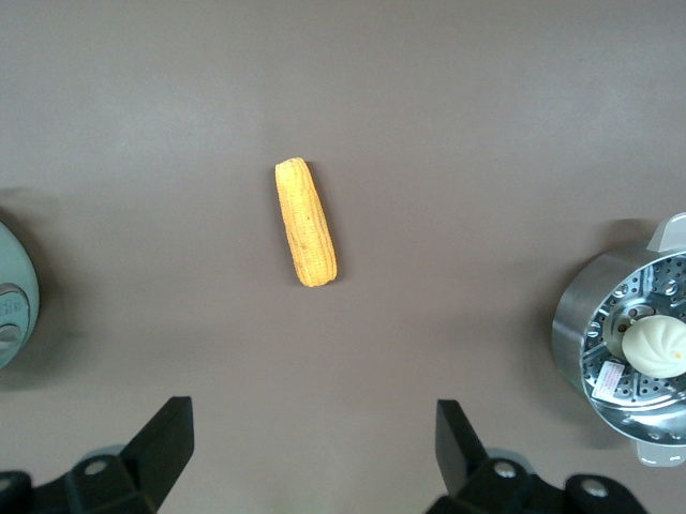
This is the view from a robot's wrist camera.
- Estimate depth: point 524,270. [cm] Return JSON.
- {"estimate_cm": 53.2}
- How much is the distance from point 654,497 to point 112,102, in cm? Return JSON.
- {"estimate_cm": 91.1}
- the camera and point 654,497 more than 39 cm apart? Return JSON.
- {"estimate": true}
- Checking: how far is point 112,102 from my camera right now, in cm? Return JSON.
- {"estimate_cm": 50.7}
